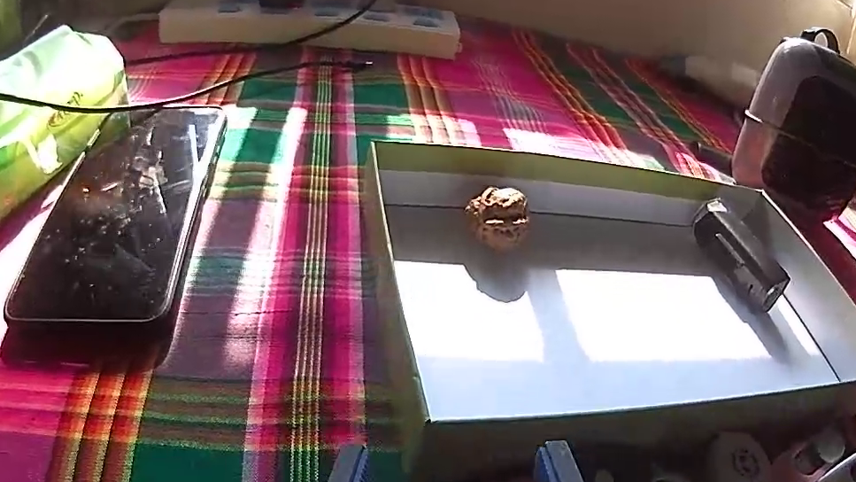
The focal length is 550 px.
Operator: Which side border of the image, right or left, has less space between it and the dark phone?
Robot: left
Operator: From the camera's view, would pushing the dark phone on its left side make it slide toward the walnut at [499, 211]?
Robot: yes
